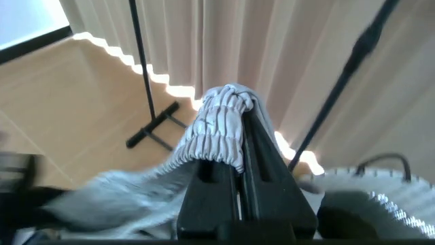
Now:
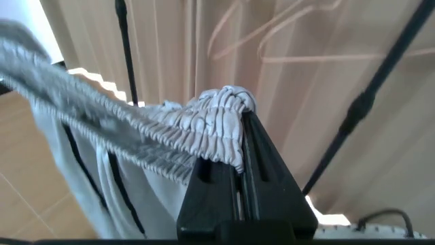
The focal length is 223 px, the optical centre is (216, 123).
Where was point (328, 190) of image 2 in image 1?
[333, 146]
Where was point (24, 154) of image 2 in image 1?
[41, 112]
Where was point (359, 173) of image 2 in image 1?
[365, 128]
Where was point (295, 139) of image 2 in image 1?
[302, 95]
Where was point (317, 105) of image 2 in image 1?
[326, 56]
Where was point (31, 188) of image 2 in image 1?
[51, 142]
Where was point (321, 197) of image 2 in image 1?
[326, 153]
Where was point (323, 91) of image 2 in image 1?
[333, 41]
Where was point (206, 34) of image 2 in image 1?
out of view
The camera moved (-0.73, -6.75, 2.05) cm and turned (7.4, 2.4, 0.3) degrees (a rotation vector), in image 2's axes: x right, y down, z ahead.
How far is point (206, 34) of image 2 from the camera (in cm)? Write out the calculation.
Same point in image 1: out of view, so can't triangulate
Depth by eye ≈ 82.4 cm
